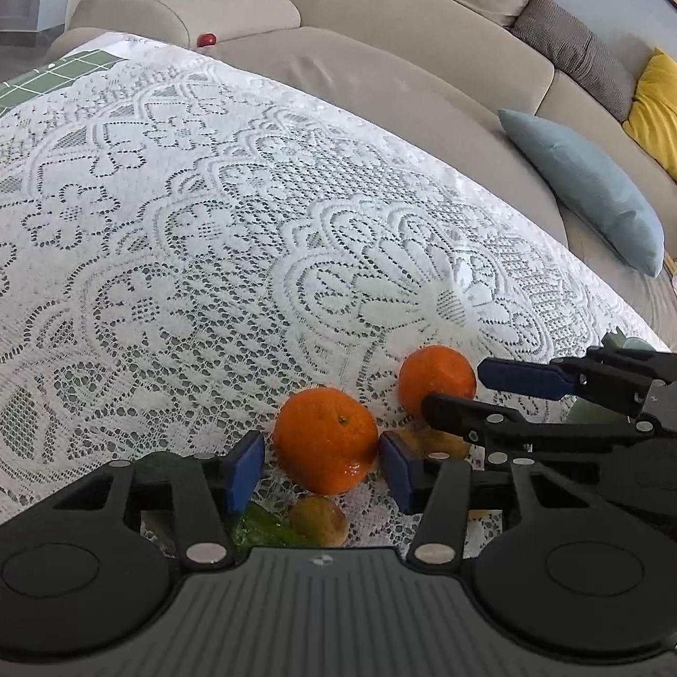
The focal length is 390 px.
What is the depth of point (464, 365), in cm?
20.2
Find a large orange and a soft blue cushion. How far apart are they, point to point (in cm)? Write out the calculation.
Large orange: pixel (324, 431), depth ≈ 14.3 cm
Soft blue cushion: pixel (584, 177), depth ≈ 56.6 cm
Offset across the image ≈ 61.6 cm
Depth offset = 56.6 − 14.3 = 42.3 cm
Distance = √(offset across the image² + depth offset²) = √(61.6² + 42.3²) = 74.7 cm
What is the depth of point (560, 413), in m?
0.27
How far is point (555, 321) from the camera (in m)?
0.34
